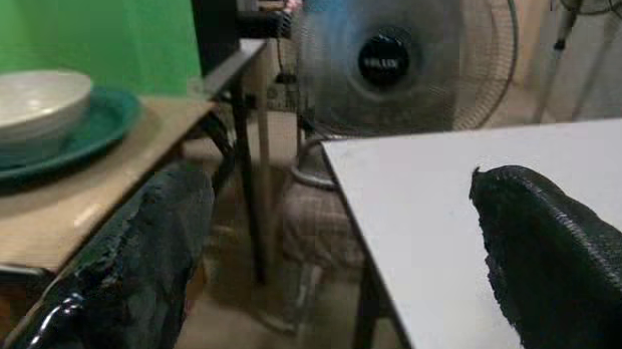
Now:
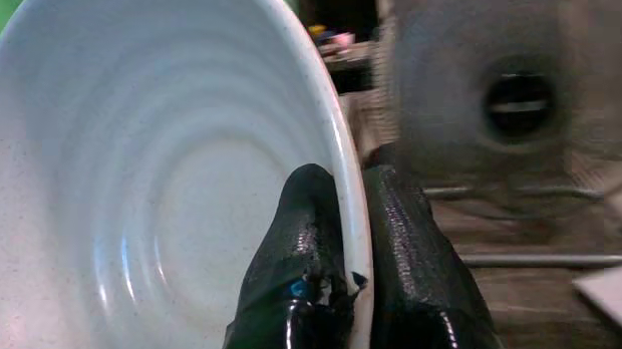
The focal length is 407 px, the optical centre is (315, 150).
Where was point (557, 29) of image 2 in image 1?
[415, 9]
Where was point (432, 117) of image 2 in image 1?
[319, 61]
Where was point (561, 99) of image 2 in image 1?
[411, 63]
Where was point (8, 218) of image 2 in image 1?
out of view
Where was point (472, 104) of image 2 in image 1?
[348, 55]
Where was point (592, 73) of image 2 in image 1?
[434, 47]
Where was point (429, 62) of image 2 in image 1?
[323, 16]
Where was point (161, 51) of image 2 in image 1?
out of view
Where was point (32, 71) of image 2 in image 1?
out of view
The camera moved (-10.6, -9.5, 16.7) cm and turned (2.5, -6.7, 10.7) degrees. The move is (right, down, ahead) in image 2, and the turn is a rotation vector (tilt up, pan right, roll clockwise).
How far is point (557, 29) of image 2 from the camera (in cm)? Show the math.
Same point in image 1: (415, 9)
Lens distortion: small
With the camera's turn undone = (415, 9) rotated by (-2.5, 6.7, -10.7) degrees = (438, 4)
Shift in x = 438 − 557 = -119 px
Pixels from centre = 438 − 315 = 123 px
Depth = (focal length × move right − pixels from centre × move ahead) ÷ shift = (407 × (-10.6) − 123 × 16.7) ÷ (-119) = (-4314.2 − 2054.1) ÷ (-119) = -6368.3 ÷ (-119) = 53.5 cm
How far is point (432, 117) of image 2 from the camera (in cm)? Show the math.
Same point in image 1: (319, 61)
Lens distortion: small
With the camera's turn undone = (319, 61) rotated by (-2.5, 6.7, -10.7) degrees = (351, 75)
Shift in x = 351 − 432 = -81 px
Pixels from centre = 351 − 315 = 36 px
Depth = (focal length × move right − pixels from centre × move ahead) ÷ shift = (407 × (-10.6) − 36 × 16.7) ÷ (-81) = (-4314.2 − 601.2) ÷ (-81) = -4915.4 ÷ (-81) = 60.7 cm
